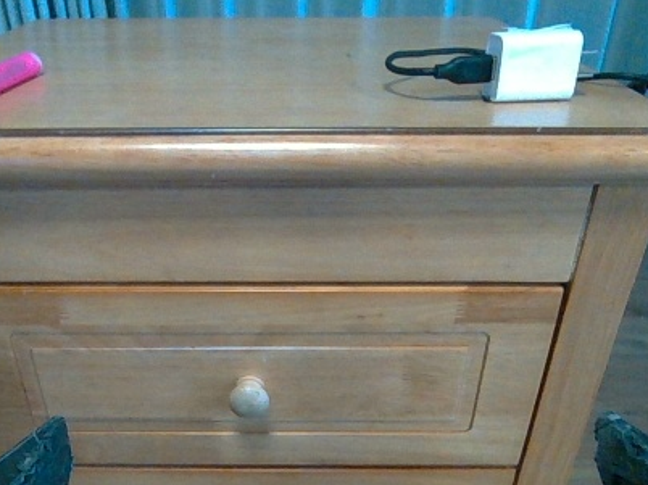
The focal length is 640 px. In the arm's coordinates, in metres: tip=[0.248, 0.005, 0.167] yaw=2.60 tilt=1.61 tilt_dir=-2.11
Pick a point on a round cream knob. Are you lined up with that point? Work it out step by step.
Round cream knob: pixel (250, 397)
Spot straight below the gripper: below the image
Offset right in the image ≈ -0.027 m
Offset up in the image ≈ 0.243 m
Image right, in the arm's axes = (cos(yaw), sin(yaw)) = (cos(2.60), sin(2.60)) = (-0.857, 0.516)
Image up, in the arm's axes = (-sin(yaw), cos(yaw)) = (-0.516, -0.857)
Move = offset right * image right + offset up * image up = -0.027 * (-0.857, 0.516) + 0.243 * (-0.516, -0.857) = (-0.102, -0.222) m
Goal = tip + move = (0.248, 0.005) + (-0.102, -0.222) = (0.146, -0.217) m
Length of the move = sqrt((-0.102)^2 + (-0.222)^2) = 0.244 m
Lined up (within 0.02 m)? 0.244 >= 0.02, so no
